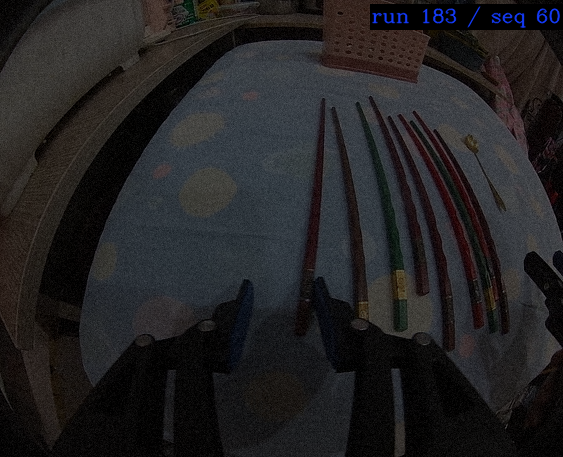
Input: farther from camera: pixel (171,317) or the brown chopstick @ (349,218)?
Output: the brown chopstick @ (349,218)
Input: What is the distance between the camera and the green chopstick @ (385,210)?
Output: 6 inches
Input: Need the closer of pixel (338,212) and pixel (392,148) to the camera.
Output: pixel (338,212)
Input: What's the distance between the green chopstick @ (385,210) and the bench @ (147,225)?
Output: 7 inches
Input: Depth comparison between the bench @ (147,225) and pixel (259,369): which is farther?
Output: the bench @ (147,225)
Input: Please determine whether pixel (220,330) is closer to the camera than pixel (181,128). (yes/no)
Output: yes
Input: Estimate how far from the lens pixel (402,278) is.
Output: 5 inches
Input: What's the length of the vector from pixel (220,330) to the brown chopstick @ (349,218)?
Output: 4 inches
